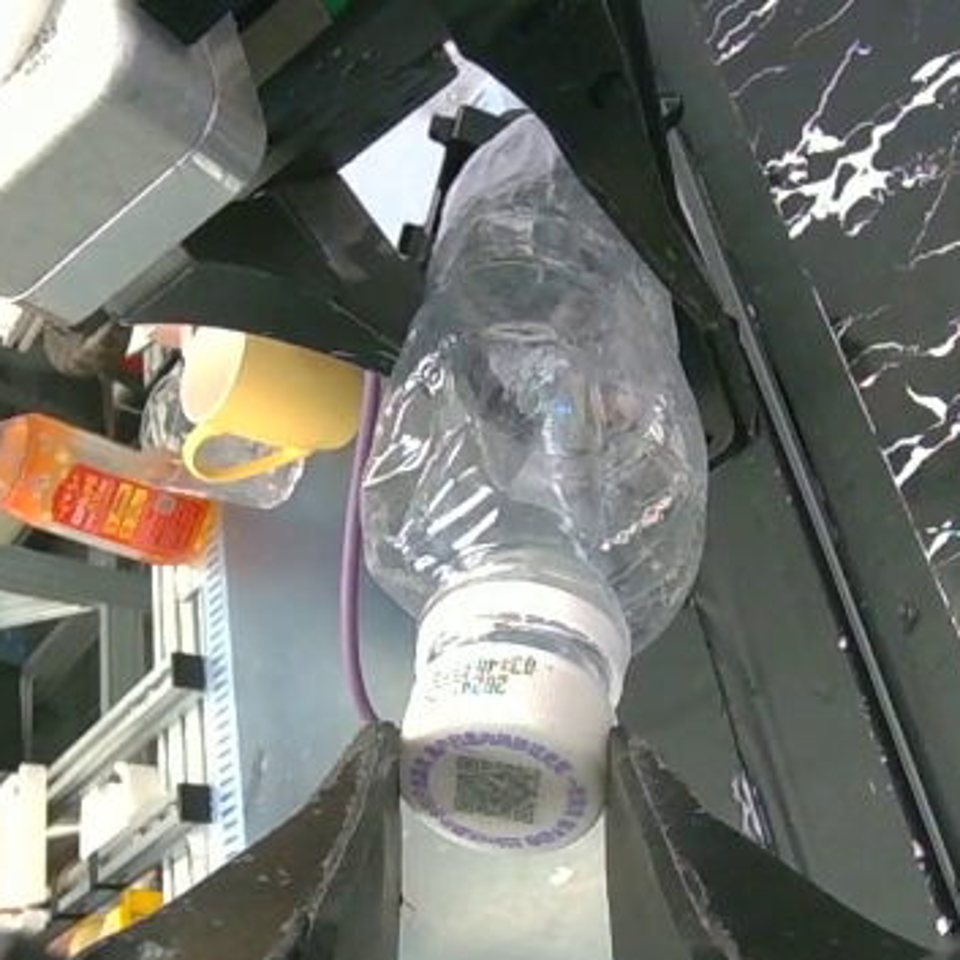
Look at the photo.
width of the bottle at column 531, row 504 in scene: 5.8 cm
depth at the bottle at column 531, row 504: 16.6 cm
